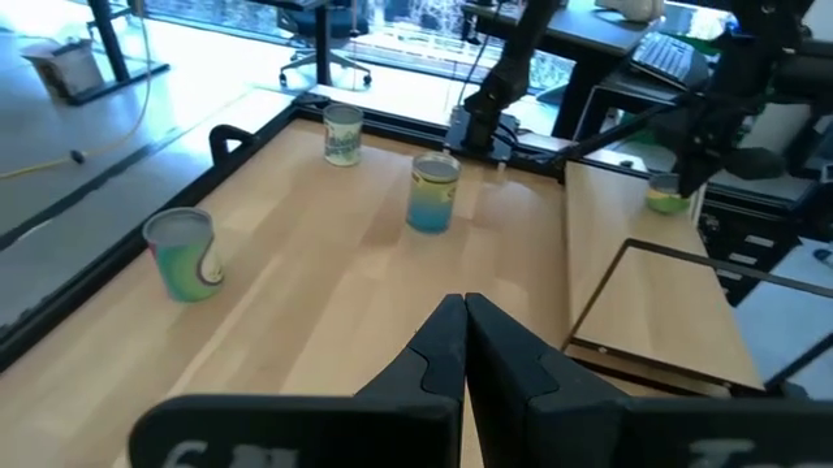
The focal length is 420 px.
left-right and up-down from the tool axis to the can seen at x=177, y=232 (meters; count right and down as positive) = [-0.267, 0.089]
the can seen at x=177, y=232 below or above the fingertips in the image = above
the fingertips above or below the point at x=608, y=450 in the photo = above
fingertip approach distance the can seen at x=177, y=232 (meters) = 0.318
